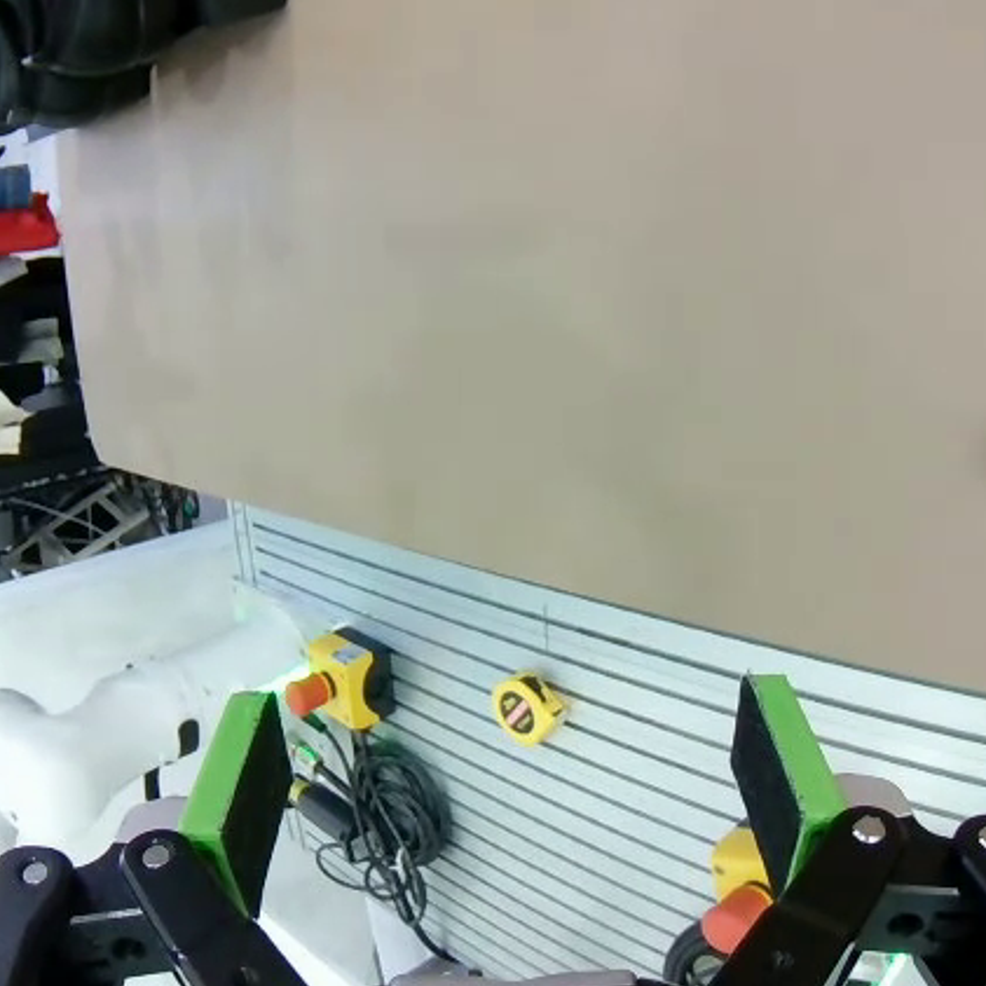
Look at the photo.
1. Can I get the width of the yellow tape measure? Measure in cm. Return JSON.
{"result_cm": 6.0}
